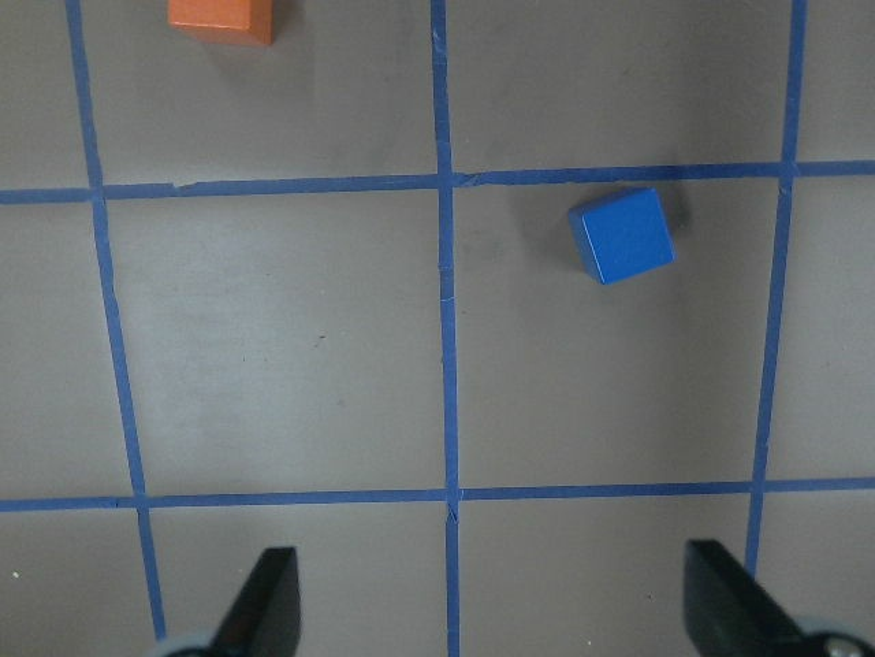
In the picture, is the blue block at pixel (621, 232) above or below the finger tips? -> above
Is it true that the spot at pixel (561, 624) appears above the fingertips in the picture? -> no
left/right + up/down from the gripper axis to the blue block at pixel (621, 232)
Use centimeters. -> 10.1 centimeters right, 9.1 centimeters up
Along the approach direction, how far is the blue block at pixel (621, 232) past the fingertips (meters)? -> about 0.252 meters
